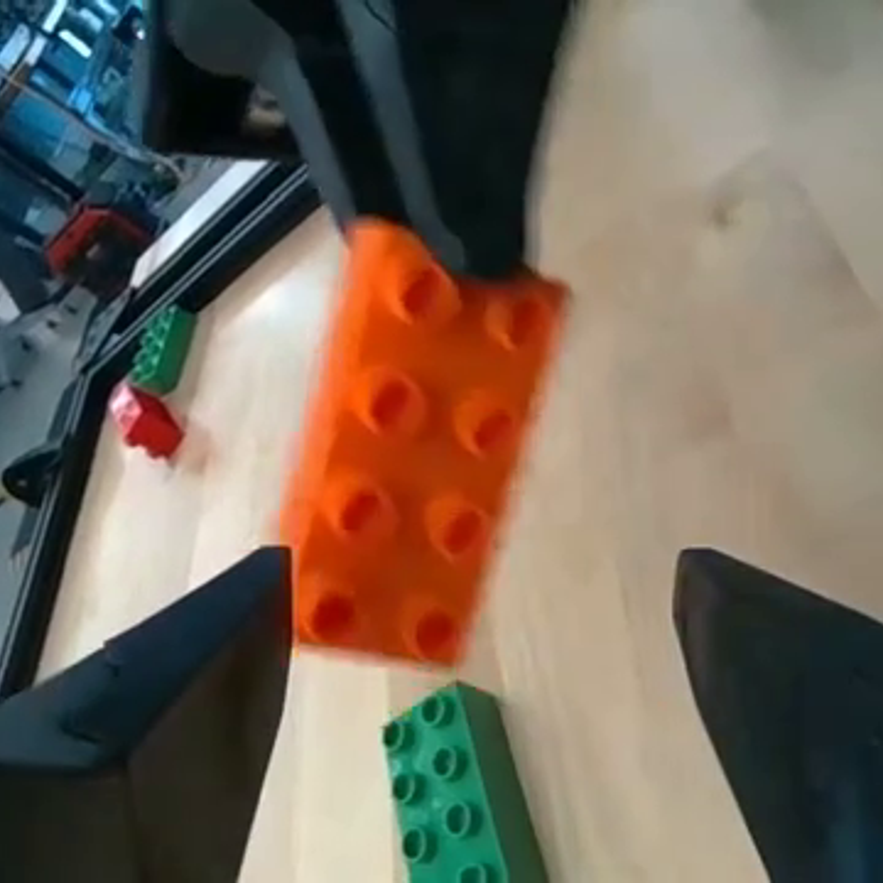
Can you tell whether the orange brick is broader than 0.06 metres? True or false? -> False
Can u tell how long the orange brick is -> Roughly 0.055 metres
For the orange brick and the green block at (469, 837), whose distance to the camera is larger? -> The green block
